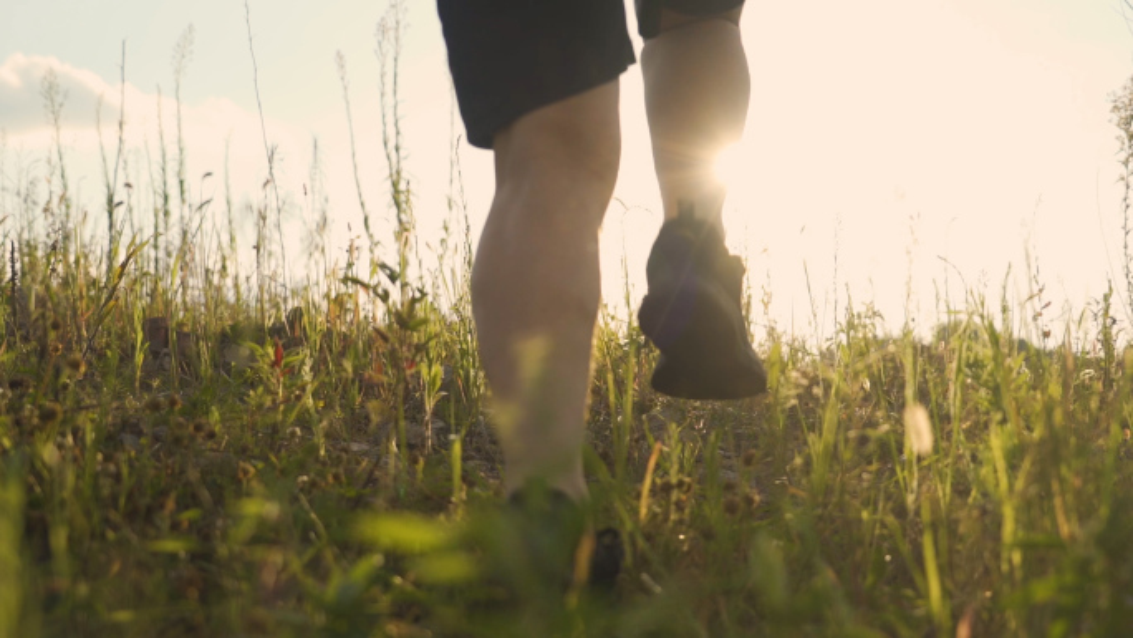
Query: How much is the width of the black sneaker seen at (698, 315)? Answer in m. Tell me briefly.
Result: 0.11 meters
